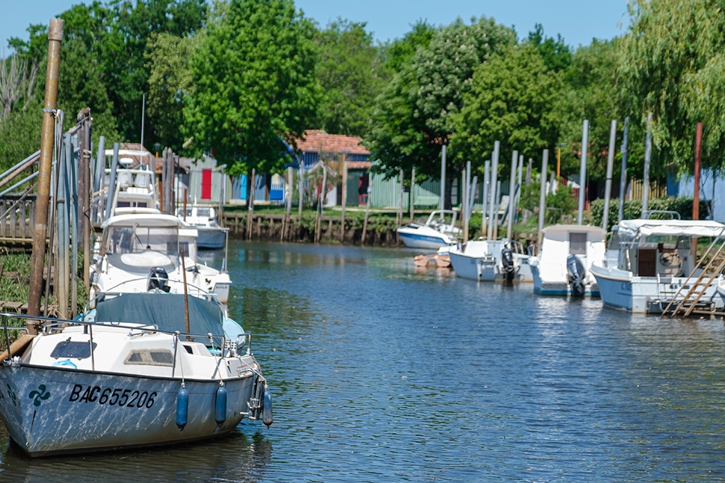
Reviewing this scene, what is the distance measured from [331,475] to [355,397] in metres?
5.67

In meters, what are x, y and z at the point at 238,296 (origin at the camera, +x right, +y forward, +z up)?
(-4.30, 39.34, -1.91)

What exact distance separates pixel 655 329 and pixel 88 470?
69.7 ft

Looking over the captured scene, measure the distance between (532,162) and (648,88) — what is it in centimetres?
3198

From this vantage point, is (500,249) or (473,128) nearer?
(500,249)

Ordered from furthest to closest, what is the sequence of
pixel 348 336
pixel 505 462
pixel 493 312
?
1. pixel 493 312
2. pixel 348 336
3. pixel 505 462

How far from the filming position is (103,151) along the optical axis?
34.5 metres

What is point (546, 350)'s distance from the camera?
92.1 feet

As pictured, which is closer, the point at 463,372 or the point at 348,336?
the point at 463,372

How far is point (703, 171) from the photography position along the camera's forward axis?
167 feet

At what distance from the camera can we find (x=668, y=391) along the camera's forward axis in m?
22.7

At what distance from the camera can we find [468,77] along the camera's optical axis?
78.7m

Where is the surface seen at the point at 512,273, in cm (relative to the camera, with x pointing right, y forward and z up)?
(667, 4998, -143)

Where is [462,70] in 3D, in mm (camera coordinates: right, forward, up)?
(6893, 78238, 11785)

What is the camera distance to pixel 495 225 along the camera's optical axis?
189 feet

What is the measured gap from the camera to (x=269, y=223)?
7989 cm

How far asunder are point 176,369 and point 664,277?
24745mm

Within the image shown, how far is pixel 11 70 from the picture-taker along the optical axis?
73549 mm

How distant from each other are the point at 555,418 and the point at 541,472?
380 cm

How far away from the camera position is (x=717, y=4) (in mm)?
41167

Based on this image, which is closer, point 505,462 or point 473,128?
point 505,462

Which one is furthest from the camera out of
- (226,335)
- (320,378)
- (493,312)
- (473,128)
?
(473,128)

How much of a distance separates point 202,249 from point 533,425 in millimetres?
47928
